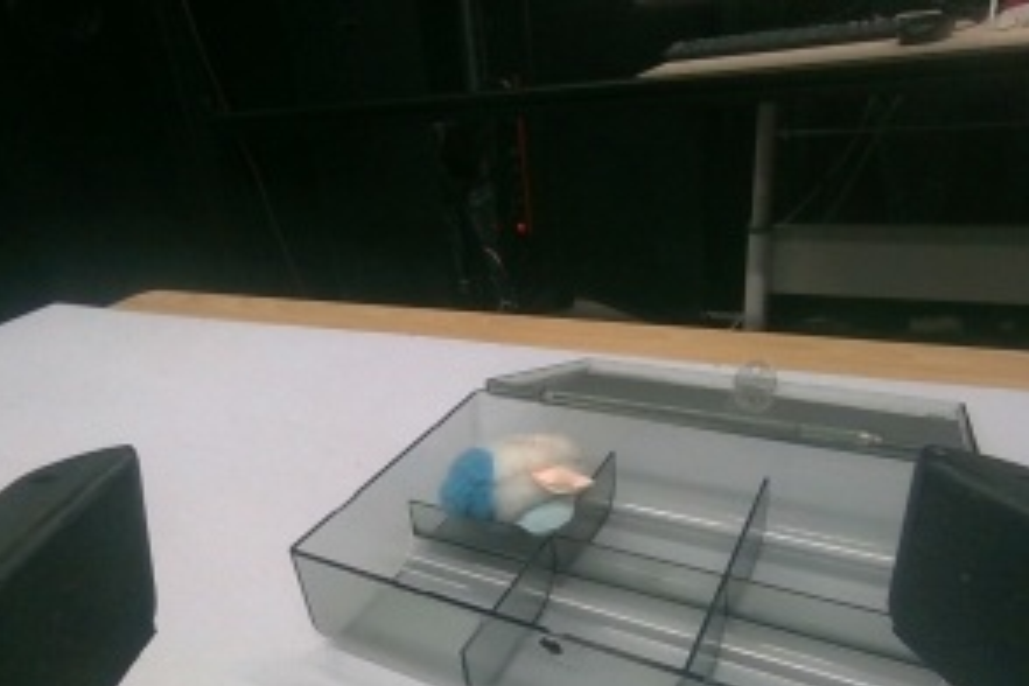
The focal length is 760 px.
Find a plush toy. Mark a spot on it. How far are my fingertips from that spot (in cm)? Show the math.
Where the fingertips would meet: at (492, 478), depth ≈ 11.2 cm
Plush toy: at (512, 481), depth ≈ 26.3 cm
Forward = object depth - fingertip depth = 26.3 - 11.2 = 15.1 cm
Right of the fingertips ≈ 1.9 cm
Down from the fingertips ≈ 1.2 cm
Straight-line distance = sqrt(forward^2 + right^2 + down^2) = sqrt(15.1^2 + 1.9^2 + 1.2^2) = 15.3 cm
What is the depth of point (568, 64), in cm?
197.0
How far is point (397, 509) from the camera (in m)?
0.282
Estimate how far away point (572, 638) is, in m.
0.188
